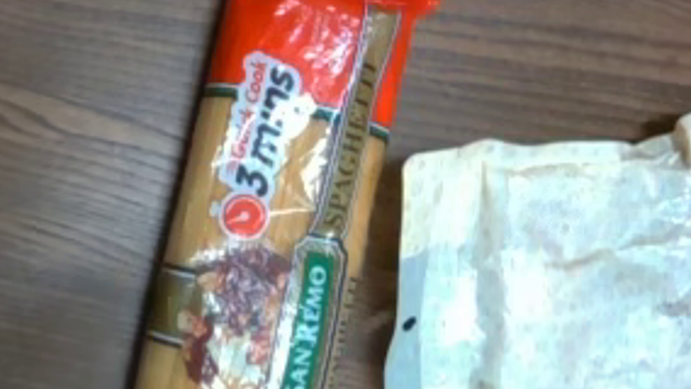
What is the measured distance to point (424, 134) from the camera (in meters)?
0.385

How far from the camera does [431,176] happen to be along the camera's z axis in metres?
0.343

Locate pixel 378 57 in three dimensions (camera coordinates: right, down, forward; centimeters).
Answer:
(1.2, -5.7, 33.6)

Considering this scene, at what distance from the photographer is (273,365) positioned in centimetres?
32.0

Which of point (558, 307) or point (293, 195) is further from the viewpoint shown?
point (558, 307)

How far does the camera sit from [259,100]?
0.318m

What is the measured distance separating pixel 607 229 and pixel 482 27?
0.359 ft

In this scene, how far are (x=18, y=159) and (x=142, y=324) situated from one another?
89 millimetres

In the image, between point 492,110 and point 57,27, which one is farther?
point 492,110

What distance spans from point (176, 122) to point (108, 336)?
98 mm

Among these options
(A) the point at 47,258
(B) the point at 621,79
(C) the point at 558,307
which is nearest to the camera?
(A) the point at 47,258

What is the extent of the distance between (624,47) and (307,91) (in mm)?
185

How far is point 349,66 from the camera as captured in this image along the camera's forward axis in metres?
0.328

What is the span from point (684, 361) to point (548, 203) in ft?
0.353

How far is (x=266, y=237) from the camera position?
32.0cm

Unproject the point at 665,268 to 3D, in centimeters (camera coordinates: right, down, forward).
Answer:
(14.3, 3.4, 39.2)

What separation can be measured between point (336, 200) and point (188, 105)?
78 millimetres

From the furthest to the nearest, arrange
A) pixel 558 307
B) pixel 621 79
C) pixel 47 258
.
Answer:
pixel 621 79 → pixel 558 307 → pixel 47 258

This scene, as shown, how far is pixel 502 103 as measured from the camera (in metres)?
0.400

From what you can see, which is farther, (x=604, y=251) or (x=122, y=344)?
(x=604, y=251)

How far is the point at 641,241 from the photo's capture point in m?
0.387

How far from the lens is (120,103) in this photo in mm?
334

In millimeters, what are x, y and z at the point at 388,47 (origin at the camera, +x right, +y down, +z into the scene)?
(16, -61, 338)
